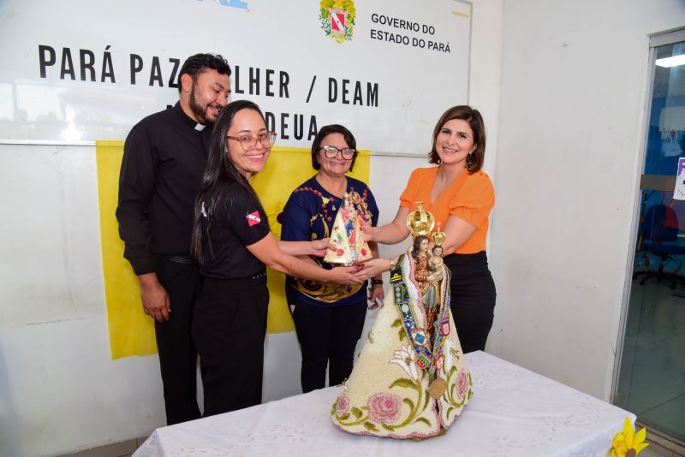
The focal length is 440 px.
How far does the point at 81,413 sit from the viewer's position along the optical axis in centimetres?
215

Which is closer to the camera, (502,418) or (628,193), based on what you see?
(502,418)

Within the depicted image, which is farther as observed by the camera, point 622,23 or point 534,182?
point 534,182

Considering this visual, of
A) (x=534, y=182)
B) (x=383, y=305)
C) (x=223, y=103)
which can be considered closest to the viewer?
(x=383, y=305)

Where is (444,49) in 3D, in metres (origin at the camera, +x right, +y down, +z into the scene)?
(0.68, -1.19, 2.95)

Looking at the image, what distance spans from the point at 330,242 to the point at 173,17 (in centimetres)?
141

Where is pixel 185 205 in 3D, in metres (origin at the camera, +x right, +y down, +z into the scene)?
(-0.67, -0.10, 1.90)

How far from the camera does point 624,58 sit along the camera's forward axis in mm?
2434

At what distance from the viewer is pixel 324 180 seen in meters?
2.13

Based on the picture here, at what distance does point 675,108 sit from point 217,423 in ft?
8.48

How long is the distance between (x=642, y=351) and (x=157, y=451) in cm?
262

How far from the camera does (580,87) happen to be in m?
2.67

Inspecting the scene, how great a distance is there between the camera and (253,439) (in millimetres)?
1131

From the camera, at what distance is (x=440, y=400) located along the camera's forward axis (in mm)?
1148

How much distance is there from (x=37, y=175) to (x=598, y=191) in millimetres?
2916

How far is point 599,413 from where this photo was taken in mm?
1281

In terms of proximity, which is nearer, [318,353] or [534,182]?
[318,353]

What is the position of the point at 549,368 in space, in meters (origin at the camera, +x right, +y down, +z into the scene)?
(1.37, 0.92, 2.93)

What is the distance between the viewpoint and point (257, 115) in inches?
63.9

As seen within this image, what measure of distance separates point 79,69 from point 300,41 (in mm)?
1100

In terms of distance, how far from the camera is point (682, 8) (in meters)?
2.18

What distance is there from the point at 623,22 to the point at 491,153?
1087mm

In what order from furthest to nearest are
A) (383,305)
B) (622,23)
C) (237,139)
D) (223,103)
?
(622,23), (223,103), (237,139), (383,305)
